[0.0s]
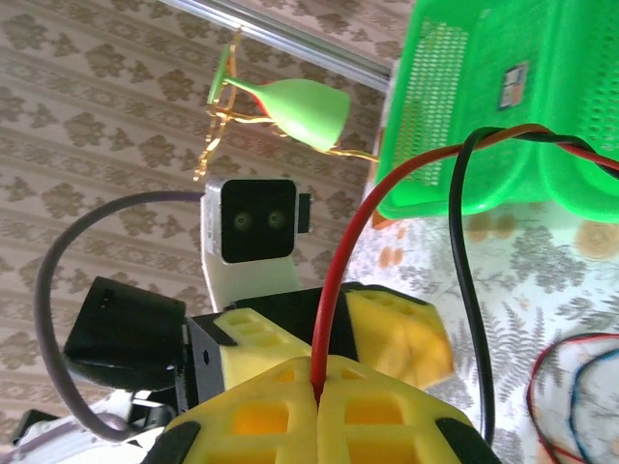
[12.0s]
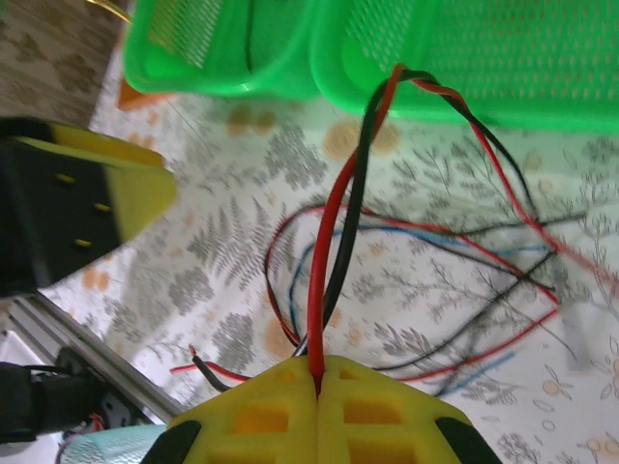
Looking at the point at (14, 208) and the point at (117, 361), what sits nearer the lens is the point at (14, 208).
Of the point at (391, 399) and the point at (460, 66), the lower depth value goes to the point at (391, 399).
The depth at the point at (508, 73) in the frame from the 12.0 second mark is two hundred eighty-four millimetres.
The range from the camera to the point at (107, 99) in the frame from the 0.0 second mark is seven hundred twenty-five millimetres.
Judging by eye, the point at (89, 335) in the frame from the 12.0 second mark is five hundred twenty-two millimetres from the camera.
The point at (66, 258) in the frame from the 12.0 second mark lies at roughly one hundred fifty-three millimetres from the camera.
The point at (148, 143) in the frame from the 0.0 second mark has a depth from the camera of seven hundred forty-eight millimetres.
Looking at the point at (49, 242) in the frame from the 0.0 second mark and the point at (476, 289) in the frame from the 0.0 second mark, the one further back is the point at (49, 242) in the frame from the 0.0 second mark.
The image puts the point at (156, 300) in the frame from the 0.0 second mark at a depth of two hundred thirty-seven millimetres.
